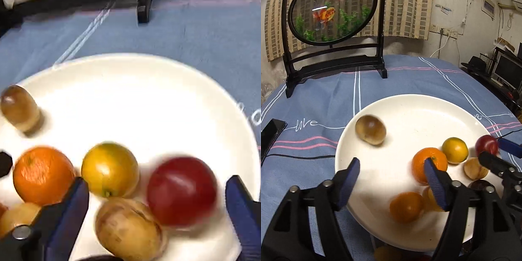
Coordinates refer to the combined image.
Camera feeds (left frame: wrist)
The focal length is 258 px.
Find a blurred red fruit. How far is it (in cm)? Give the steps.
Pixel: (181, 191)
Edge pixels: (146, 192), (218, 192)
Size in pixels = 218 - 146 = 72 px
True size ≈ 3.6 cm
Depth = focal length × true size / size in pixels = 258 × 3.6 / 72 = 12.9 cm
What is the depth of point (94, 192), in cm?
15.0
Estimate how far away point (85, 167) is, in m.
0.154
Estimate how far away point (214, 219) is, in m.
0.142
